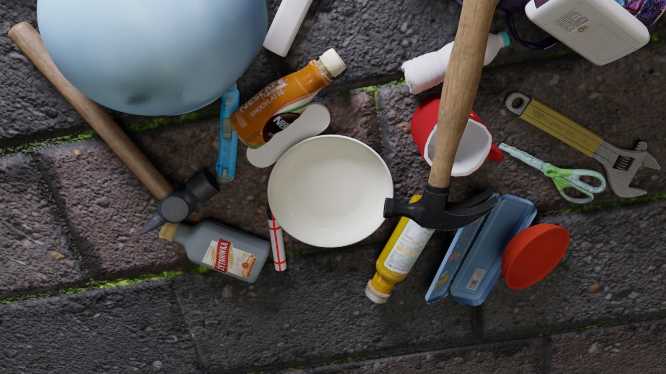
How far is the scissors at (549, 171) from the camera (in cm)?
70.0
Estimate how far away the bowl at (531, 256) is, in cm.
73.9
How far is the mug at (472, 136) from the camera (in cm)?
63.6
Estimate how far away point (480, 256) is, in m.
0.736
